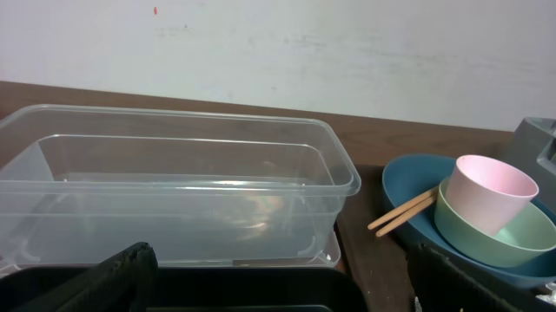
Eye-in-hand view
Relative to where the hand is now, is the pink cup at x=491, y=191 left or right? Right
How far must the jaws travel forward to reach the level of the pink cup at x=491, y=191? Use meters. Approximately 0.163 meters
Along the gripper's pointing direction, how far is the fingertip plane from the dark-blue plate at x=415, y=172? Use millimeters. Approximately 283 millimeters
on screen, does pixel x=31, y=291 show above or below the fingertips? Below
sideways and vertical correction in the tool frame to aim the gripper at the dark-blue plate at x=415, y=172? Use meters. Right by 0.195 meters, down by 0.125 meters
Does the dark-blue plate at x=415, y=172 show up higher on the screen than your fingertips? Yes
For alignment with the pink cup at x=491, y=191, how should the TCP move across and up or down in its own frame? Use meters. Right by 0.209 meters, down by 0.080 meters
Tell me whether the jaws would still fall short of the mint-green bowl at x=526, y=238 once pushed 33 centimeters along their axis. No
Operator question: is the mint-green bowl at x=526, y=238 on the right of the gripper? Yes
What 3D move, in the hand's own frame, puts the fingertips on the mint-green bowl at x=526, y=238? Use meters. Right by 0.281 meters, down by 0.152 meters, forward by 0.175 meters
